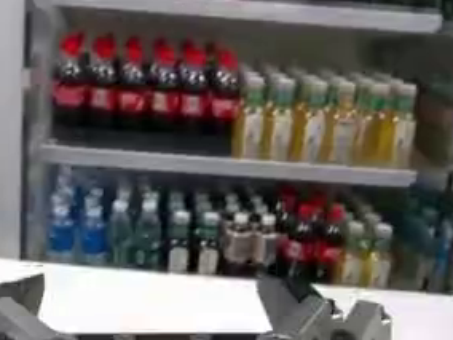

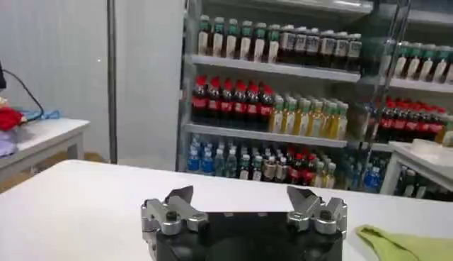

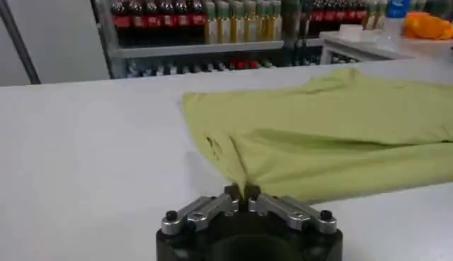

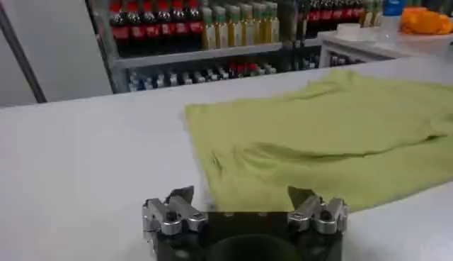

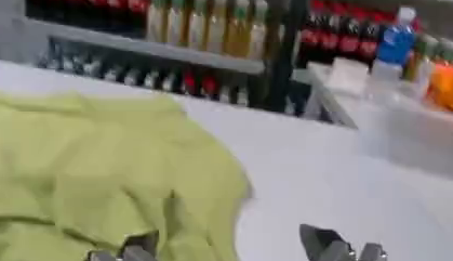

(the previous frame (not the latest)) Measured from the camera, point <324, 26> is 5 ft away.
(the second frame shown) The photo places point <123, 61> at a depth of 6 ft.
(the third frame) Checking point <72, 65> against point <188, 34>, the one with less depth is point <188, 34>.
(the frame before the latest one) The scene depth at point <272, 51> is 5 ft.
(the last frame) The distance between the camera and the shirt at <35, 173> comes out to 1 ft.
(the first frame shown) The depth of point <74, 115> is 4 ft.
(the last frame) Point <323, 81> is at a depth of 3 ft.
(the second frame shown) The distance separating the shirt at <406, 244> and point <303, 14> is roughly 4 ft.
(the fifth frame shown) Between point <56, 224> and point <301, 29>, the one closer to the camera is point <56, 224>.
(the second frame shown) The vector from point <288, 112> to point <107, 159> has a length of 5 ft.
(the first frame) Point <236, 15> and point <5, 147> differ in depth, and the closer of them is point <236, 15>.
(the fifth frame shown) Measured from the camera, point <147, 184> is 1 ft away.
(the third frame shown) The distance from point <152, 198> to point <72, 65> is 6 ft.
